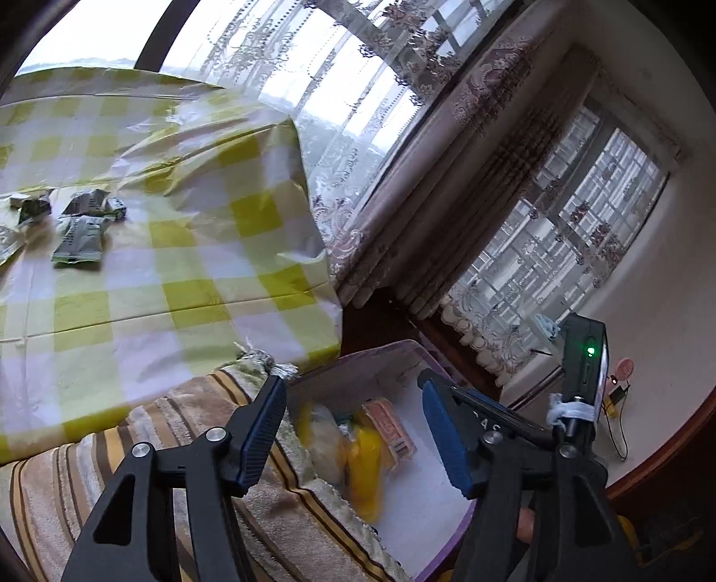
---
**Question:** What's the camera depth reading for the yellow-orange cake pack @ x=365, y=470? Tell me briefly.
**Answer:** Close to 29.1 cm.

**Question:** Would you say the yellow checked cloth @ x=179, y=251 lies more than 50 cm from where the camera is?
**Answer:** no

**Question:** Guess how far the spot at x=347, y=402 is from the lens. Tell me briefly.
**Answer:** About 42.2 cm from the camera.

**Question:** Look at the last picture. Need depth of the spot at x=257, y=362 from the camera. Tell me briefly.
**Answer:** Looks like 20.4 cm.

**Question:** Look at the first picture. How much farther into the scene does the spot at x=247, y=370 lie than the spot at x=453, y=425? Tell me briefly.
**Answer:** Just about 10.2 cm.

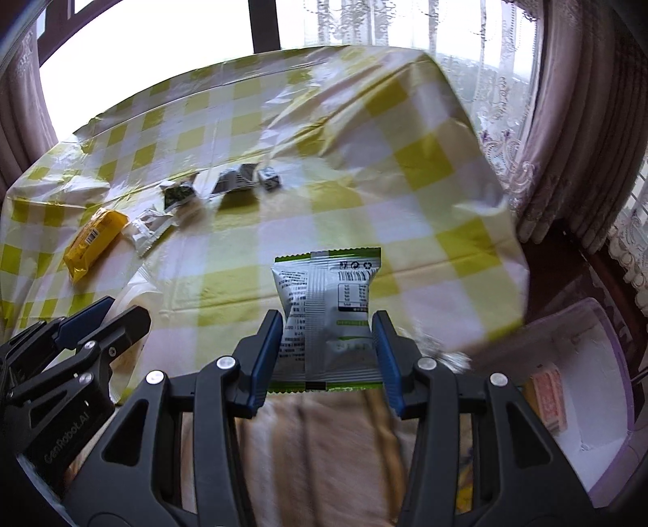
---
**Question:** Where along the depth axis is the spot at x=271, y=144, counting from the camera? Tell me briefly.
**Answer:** Approximately 35.8 cm.

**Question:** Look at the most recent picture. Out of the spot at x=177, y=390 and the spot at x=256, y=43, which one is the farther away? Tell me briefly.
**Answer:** It would be the spot at x=256, y=43.

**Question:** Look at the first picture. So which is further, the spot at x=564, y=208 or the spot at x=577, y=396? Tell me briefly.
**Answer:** The spot at x=564, y=208 sits farther back.

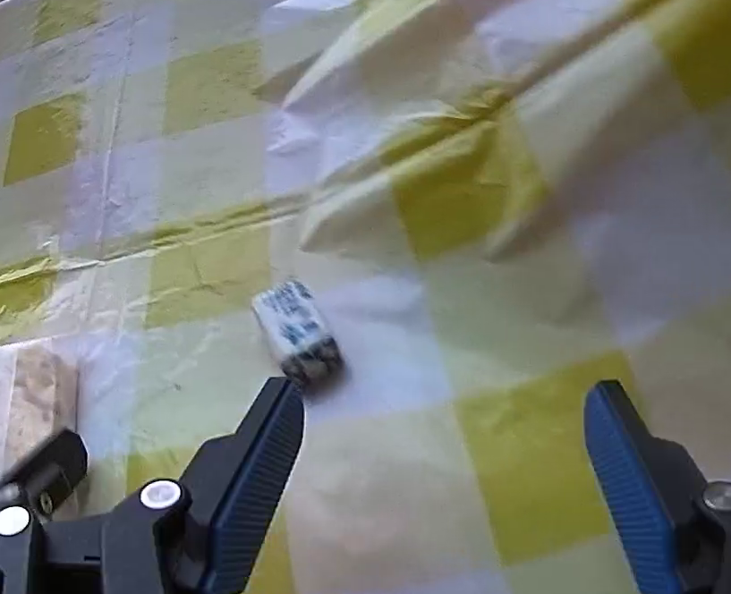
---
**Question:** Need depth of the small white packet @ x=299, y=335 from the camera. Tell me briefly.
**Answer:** 17.9 cm, roughly.

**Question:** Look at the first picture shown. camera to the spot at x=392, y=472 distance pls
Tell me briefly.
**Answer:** 36.1 cm from the camera.

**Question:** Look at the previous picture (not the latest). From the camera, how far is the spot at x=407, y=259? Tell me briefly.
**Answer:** It's about 21.4 cm away.

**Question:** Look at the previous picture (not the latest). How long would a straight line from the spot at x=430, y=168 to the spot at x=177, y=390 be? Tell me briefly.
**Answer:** Looks like 28.6 cm.

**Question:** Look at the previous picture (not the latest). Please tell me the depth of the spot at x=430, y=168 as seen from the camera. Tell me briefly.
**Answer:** It's about 25.1 cm away.

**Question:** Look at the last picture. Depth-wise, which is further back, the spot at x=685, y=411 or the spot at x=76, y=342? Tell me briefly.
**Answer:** Farther: the spot at x=76, y=342

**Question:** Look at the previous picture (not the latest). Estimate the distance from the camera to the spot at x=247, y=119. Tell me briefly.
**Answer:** About 39.1 cm from the camera.

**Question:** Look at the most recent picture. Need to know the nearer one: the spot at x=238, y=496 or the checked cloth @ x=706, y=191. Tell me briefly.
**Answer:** the spot at x=238, y=496

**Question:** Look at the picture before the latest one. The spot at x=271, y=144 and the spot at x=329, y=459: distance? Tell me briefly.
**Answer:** The distance is about 38.9 cm.

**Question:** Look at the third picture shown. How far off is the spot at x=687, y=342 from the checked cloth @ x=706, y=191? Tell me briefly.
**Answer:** Roughly 4.8 cm.

